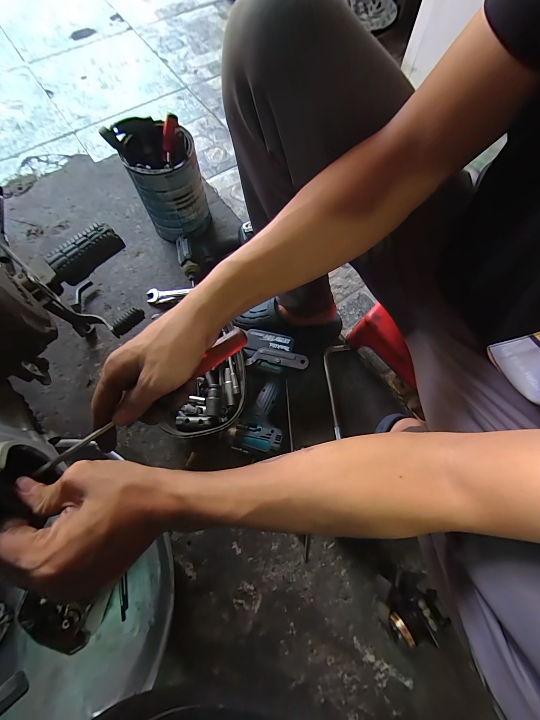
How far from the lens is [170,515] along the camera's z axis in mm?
226

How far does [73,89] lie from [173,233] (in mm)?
732

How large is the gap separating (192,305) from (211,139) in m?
0.902

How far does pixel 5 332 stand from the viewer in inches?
11.31

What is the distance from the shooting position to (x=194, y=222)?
713mm

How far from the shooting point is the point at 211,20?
3.420ft

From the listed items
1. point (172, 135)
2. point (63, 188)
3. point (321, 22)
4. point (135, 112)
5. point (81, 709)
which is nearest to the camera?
point (321, 22)

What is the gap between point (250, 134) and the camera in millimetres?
292

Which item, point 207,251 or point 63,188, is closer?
point 207,251

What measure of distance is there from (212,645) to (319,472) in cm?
46.4

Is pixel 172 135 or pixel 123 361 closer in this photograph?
pixel 123 361

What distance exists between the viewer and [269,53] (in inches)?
9.17

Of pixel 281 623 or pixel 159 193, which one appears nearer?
pixel 281 623

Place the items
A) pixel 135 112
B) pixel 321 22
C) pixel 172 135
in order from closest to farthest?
pixel 321 22 < pixel 172 135 < pixel 135 112

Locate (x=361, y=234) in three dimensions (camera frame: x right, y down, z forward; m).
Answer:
(0.088, -0.121, 0.277)

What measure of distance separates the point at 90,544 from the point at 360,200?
33.6cm

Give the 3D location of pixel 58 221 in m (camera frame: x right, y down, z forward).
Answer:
(-0.561, -0.367, 0.763)

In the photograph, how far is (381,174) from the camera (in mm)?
243

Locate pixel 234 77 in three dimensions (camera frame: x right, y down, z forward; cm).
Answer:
(-3.1, -24.7, 25.2)

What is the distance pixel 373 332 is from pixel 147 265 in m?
0.574

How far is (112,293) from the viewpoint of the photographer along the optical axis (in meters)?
0.702

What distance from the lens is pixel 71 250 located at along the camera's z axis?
15.27 inches

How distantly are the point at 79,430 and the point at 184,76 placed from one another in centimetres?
117.2
